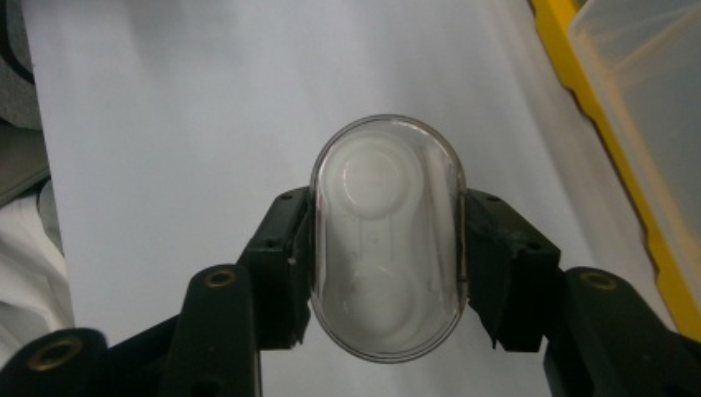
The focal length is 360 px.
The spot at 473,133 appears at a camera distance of 24.7 cm.
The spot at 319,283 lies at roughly 8.4 cm from the camera.
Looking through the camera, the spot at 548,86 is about 25.2 cm away.
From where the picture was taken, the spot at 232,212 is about 24.1 cm away.
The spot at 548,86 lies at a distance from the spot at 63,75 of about 34.9 cm.
